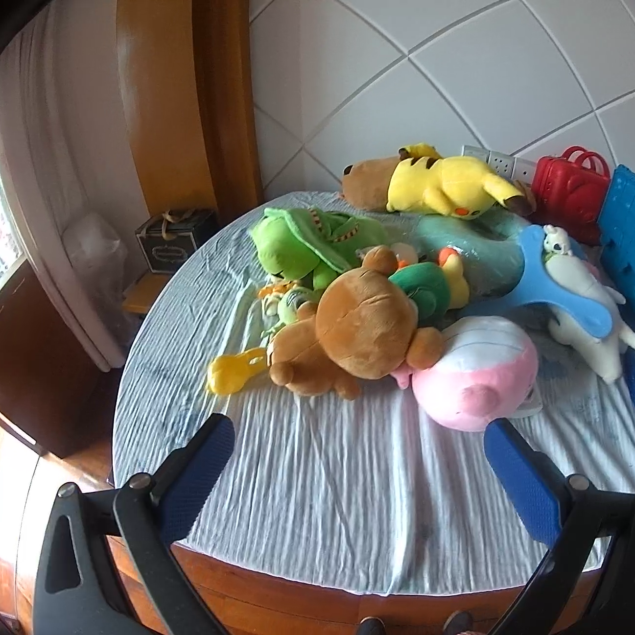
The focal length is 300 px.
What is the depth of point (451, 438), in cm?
34.8
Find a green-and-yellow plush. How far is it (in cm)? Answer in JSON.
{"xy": [297, 244], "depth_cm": 41.8}
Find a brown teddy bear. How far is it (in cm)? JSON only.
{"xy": [368, 330], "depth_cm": 29.2}
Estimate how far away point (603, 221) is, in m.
0.579
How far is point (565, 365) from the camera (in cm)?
42.0
